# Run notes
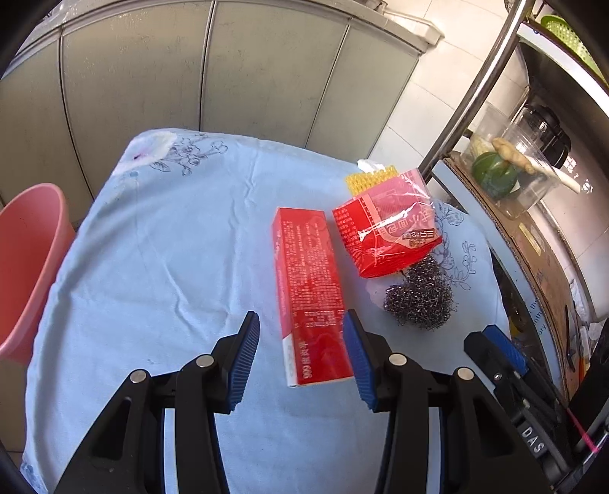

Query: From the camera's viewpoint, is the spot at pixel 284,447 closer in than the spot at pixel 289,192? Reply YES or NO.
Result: YES
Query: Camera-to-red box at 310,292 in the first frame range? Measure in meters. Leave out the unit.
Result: 0.158
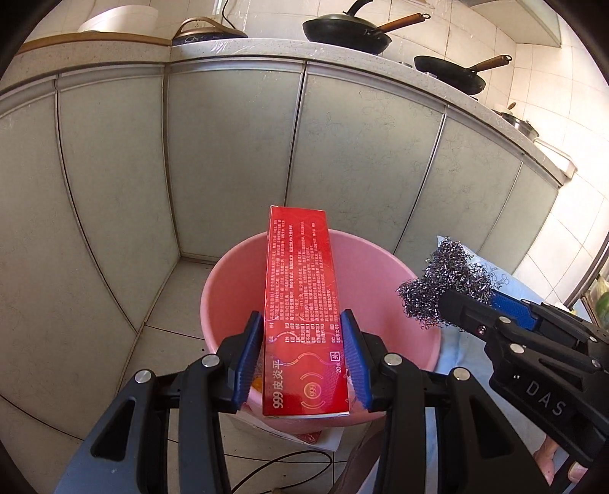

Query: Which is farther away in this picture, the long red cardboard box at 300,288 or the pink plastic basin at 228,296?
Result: pink plastic basin
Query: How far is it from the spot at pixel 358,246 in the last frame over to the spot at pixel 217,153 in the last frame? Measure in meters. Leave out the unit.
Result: 0.508
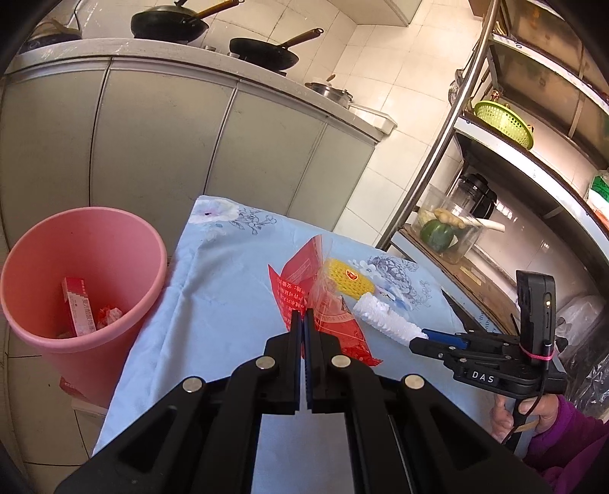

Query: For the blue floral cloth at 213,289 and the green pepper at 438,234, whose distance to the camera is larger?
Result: green pepper
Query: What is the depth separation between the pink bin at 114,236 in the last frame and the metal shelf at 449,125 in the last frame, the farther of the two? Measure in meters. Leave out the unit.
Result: 0.221
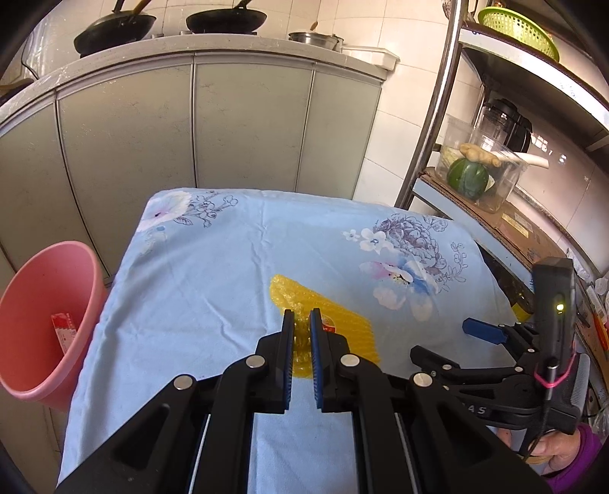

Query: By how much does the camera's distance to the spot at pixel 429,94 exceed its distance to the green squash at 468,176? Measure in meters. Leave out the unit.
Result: 0.268
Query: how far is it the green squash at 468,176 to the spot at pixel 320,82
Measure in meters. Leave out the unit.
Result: 0.590
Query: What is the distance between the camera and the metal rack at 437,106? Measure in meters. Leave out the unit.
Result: 0.358
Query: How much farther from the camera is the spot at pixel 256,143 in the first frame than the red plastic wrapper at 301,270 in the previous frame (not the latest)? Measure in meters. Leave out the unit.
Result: 0.090
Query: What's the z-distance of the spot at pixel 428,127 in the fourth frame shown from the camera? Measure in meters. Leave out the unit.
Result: 0.397
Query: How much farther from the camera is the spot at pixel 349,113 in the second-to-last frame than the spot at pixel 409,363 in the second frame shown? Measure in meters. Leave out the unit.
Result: 0.746
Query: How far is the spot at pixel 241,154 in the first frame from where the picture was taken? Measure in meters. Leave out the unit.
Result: 0.237
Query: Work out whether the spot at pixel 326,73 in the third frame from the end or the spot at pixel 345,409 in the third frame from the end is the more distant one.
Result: spot at pixel 326,73 in the third frame from the end
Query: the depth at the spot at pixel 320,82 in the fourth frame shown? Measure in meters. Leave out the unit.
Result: 0.648
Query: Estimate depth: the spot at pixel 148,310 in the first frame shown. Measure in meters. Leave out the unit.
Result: 0.140
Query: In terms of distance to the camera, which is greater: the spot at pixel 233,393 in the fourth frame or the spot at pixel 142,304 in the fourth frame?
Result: spot at pixel 142,304 in the fourth frame
